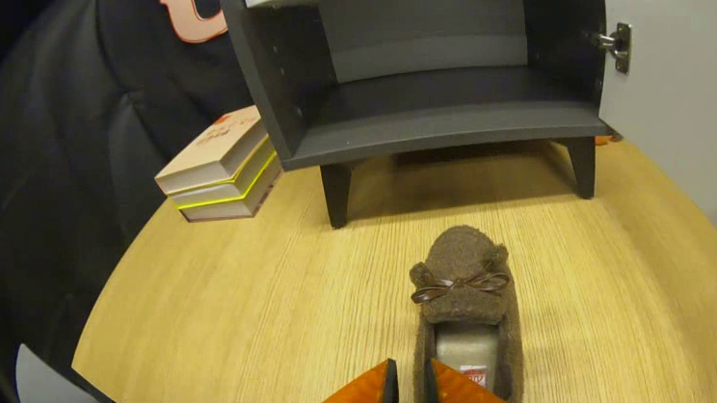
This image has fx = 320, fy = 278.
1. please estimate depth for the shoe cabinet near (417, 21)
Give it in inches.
17.2
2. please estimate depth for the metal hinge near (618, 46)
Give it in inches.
6.8
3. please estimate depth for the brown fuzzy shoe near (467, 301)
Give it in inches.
6.7
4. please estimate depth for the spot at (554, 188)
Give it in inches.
13.4
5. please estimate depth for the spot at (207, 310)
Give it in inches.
12.6
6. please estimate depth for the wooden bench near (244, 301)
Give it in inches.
12.6
